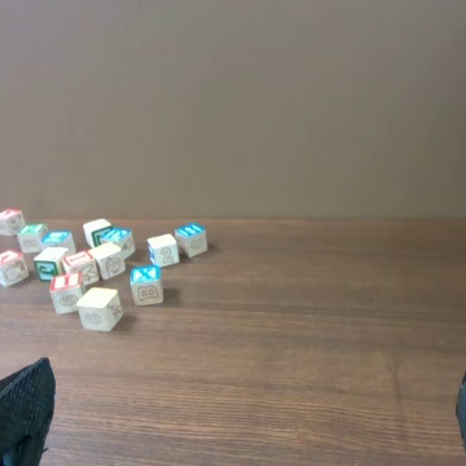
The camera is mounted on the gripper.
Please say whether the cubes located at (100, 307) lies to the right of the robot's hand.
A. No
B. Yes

A.

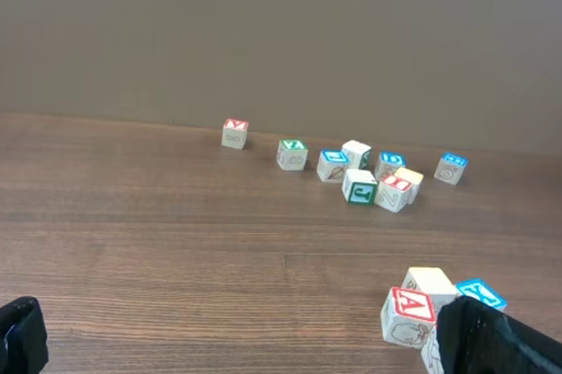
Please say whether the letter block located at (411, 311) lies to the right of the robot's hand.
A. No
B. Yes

B.

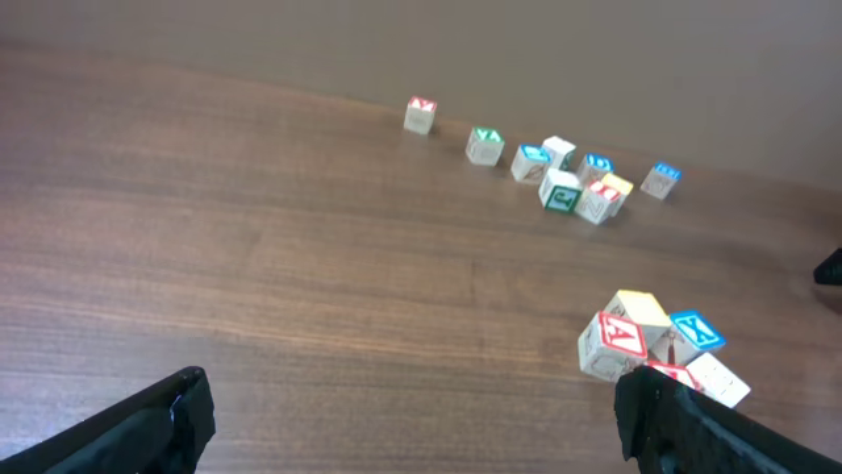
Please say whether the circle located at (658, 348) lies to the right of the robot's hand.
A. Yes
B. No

A.

